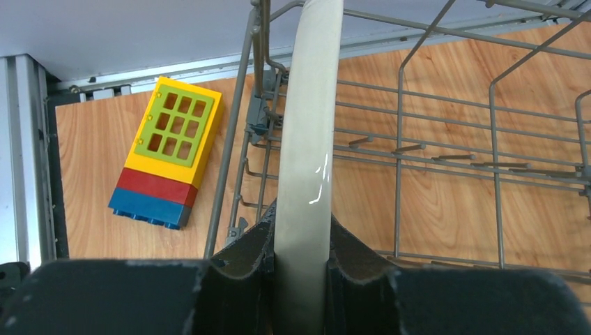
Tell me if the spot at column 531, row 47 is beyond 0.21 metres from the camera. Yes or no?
yes

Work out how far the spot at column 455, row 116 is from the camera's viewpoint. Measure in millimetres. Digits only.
364

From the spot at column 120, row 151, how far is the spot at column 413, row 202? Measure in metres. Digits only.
0.316

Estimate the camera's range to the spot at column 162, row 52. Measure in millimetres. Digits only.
360

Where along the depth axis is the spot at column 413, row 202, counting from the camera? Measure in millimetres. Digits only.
333

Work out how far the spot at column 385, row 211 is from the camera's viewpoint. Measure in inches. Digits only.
12.9

